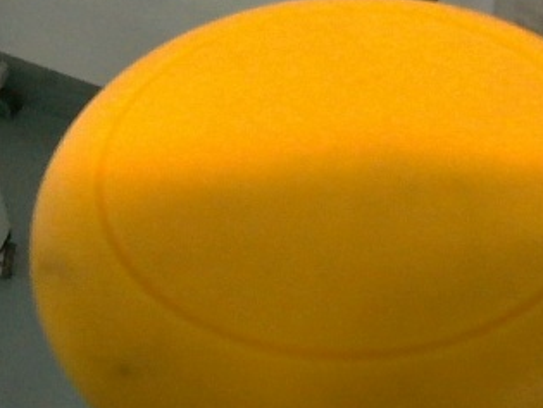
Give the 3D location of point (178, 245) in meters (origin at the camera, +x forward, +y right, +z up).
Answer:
(0.063, -0.009, -0.004)

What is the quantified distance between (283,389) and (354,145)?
0.080 ft

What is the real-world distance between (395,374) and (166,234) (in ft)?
0.079

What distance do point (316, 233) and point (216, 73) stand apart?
0.023m

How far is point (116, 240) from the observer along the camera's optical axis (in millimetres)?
63

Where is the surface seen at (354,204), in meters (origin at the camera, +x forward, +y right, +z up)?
(0.063, 0.008, 0.000)

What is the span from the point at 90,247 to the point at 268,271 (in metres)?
0.017

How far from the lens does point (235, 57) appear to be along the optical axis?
2.95 inches

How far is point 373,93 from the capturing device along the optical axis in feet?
0.231

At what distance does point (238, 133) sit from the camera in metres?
0.068

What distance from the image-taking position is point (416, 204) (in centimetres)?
6.3

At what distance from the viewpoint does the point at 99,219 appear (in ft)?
0.212

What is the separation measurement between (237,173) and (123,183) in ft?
0.036

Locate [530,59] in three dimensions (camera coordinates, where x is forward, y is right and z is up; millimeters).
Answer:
(74, 27, 15)

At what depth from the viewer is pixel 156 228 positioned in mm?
64

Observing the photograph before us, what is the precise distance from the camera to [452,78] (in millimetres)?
71

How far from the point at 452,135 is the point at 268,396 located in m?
0.031

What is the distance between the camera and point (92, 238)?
0.064m
